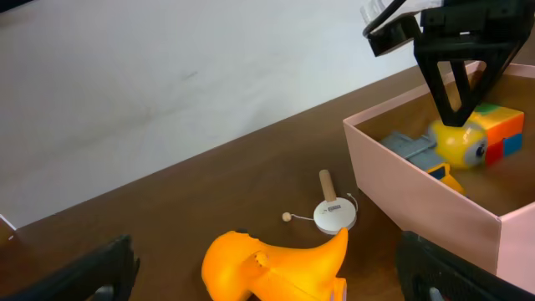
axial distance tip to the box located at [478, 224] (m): 0.066
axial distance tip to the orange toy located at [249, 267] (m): 0.097
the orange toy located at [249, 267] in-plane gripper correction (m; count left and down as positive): +0.016, +0.123
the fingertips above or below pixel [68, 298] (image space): above
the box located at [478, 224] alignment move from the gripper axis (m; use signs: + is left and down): -0.138, +0.048
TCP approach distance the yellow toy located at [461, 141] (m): 0.193
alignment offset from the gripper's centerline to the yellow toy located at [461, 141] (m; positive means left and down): -0.207, +0.046
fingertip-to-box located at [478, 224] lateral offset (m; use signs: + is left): -0.138
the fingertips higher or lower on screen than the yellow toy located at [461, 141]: lower
